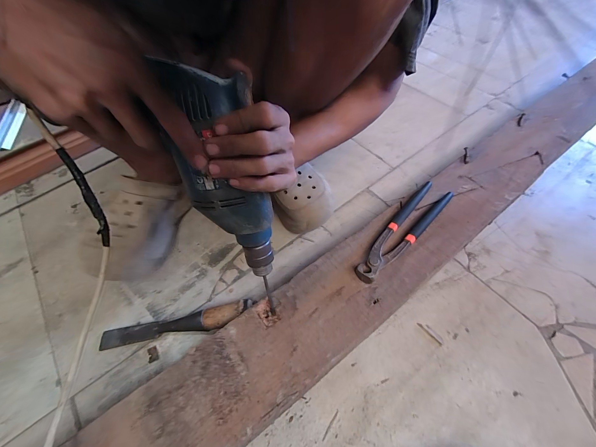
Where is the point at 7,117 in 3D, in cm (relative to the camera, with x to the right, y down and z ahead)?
(-81.9, -29.7, 70.8)

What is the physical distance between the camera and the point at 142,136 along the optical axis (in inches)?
8.03

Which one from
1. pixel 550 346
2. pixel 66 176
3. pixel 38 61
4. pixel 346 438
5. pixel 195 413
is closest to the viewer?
pixel 38 61

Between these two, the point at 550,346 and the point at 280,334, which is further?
the point at 550,346

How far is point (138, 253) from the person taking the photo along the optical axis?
393 mm

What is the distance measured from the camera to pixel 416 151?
612mm

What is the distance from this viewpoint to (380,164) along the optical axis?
1.935 feet

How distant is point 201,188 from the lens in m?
0.224

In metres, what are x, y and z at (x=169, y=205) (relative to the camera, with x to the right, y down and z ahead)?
(-0.232, -0.033, 0.454)

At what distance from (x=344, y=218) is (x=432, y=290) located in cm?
20.1

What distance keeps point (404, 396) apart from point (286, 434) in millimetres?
170

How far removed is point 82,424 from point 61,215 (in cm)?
40.1

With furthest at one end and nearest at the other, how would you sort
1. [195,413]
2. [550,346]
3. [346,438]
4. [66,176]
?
[66,176]
[550,346]
[346,438]
[195,413]

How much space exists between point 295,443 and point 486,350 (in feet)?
1.010

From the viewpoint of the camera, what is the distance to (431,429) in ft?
1.091

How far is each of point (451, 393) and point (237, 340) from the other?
0.309 metres

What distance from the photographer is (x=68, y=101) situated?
0.171 metres

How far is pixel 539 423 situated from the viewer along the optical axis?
1.094 feet

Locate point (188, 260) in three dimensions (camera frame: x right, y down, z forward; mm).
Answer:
(-202, 69, 465)

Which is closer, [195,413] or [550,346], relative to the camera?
[195,413]

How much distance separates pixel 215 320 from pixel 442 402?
0.340 meters

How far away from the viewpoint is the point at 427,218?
397 millimetres
